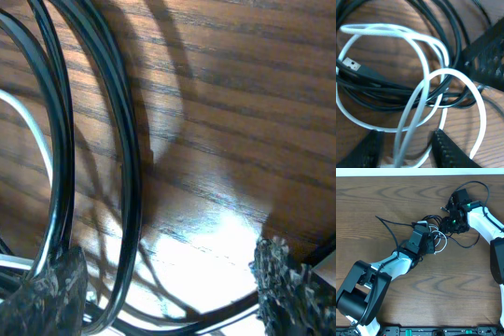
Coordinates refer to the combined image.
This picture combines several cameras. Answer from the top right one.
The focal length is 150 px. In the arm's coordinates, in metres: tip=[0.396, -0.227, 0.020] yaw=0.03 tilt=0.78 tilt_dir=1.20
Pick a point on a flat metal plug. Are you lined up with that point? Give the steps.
Flat metal plug: pixel (352, 65)
Where the gripper would land if lowered straight down: (393, 134)
Error right in the image ≈ -0.035 m
Error up in the image ≈ 0.052 m
Image right, in the arm's axes = (cos(yaw), sin(yaw)) = (cos(0.03), sin(0.03)) = (1.000, 0.030)
Image up, in the arm's axes = (-sin(yaw), cos(yaw)) = (-0.030, 1.000)
Move = error right × image right + error up × image up = -0.035 × (1.000, 0.030) + 0.052 × (-0.030, 1.000) = (-0.037, 0.051) m
Goal = tip + move = (0.396, -0.227) + (-0.037, 0.051) = (0.359, -0.176) m
Distance to move = √((-0.037)² + 0.051²) = 0.063 m
Lined up (within 0.02 m)? 0.063 ≥ 0.02, so no
